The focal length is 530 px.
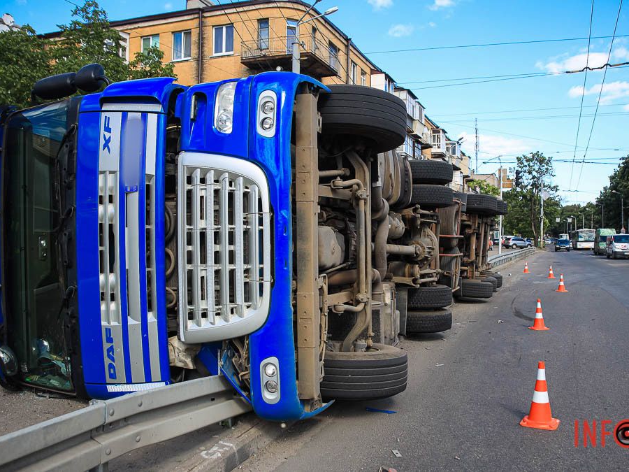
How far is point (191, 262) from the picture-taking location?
3.51 m

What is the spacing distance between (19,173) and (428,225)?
5831mm

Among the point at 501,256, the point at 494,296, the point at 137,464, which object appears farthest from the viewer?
the point at 501,256

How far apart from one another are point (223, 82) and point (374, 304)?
247cm

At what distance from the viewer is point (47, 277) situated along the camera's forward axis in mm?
3872

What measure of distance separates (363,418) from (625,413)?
229 cm

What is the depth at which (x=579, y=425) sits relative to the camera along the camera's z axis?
13.9ft

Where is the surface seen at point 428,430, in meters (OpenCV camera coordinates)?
(0.91, 1.55, 4.19)

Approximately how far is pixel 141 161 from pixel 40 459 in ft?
6.12

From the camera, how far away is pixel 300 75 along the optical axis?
3.62 metres

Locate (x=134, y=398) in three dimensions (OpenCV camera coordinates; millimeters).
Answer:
(-974, 882, 2954)

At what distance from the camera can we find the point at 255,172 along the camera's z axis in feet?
11.2

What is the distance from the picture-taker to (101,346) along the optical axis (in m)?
3.61

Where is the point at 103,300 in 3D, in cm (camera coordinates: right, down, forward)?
(-137, 42, 356)

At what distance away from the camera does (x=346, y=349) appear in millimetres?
4496

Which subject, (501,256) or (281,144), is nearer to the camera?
(281,144)

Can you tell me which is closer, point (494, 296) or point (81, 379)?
point (81, 379)

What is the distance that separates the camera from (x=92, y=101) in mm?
3684

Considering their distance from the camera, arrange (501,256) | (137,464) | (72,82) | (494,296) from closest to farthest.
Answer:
1. (137,464)
2. (72,82)
3. (494,296)
4. (501,256)

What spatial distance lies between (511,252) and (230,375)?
1303 inches

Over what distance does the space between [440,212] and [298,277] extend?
20.9 feet

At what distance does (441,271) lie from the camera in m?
8.38

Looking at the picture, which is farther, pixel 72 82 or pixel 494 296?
pixel 494 296
